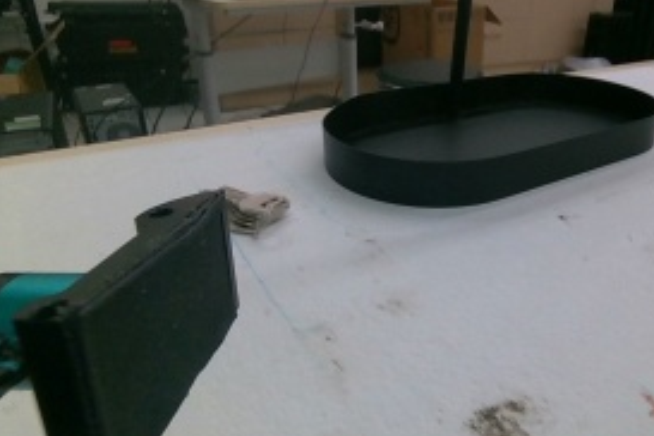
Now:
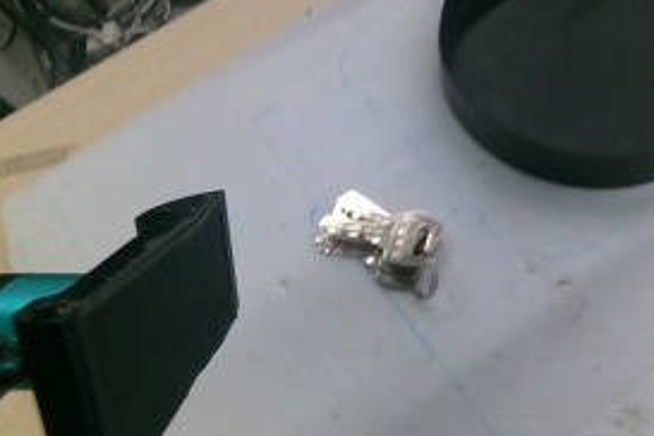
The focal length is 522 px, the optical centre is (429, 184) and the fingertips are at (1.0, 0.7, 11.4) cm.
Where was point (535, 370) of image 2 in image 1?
[327, 277]
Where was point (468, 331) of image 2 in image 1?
[283, 256]
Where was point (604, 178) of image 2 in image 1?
[424, 196]
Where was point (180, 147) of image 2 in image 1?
[120, 167]
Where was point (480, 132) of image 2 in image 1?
[341, 174]
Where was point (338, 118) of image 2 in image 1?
[243, 165]
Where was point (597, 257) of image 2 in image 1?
[401, 233]
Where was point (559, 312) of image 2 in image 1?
[359, 253]
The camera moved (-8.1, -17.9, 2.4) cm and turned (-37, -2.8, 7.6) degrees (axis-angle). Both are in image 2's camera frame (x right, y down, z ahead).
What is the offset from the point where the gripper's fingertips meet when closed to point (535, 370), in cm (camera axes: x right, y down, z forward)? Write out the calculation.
In image 1: (327, 277)
Lens distortion: small
Without the rotation = (327, 277) rotated by (37, 2.8, -7.6) degrees = (336, -66)
Parallax in y = -66 − 370 = -436 px
Pixels from centre = -66 − 184 = -250 px
Depth = (focal length × move down − pixels from centre × move ahead) ÷ parallax = (522 × (-17.9) − (-250) × 2.4) ÷ (-436) = (-9343.8 − (-600)) ÷ (-436) = -8743.8 ÷ (-436) = 20.1 cm
Right of the camera = (x − centre x) × depth ÷ focal length = (535 − 429) × 20.1 ÷ 522 = 4.1 cm
Down from the camera = (y − centre y) × depth ÷ focal length = (370 − 184) × 20.1 ÷ 522 = 7.2 cm
Offset = (right, down, depth) − fingertips = (4.1, 7.2, 20.1) − (1.0, 0.7, 11.4) = (3.1, 6.5, 8.7) cm
Would closing now pinch that exact spot? no
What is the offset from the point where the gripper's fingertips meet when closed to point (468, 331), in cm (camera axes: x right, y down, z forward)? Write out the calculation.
In image 1: (283, 256)
Lens distortion: small
Without the rotation = (283, 256) rotated by (37, 2.8, -7.6) degrees = (282, -84)
Parallax in y = -84 − 331 = -415 px
Pixels from centre = -84 − 184 = -268 px
Depth = (focal length × move down − pixels from centre × move ahead) ÷ parallax = (522 × (-17.9) − (-268) × 2.4) ÷ (-415) = (-9343.8 − (-643.2)) ÷ (-415) = -8700.6 ÷ (-415) = 21.0 cm
Right of the camera = (x − centre x) × depth ÷ focal length = (468 − 429) × 21.0 ÷ 522 = 1.6 cm
Down from the camera = (y − centre y) × depth ÷ focal length = (331 − 184) × 21.0 ÷ 522 = 5.9 cm
Offset = (right, down, depth) − fingertips = (1.6, 5.9, 21.0) − (1.0, 0.7, 11.4) = (0.6, 5.2, 9.6) cm
Would closing now pinch that exact spot? no
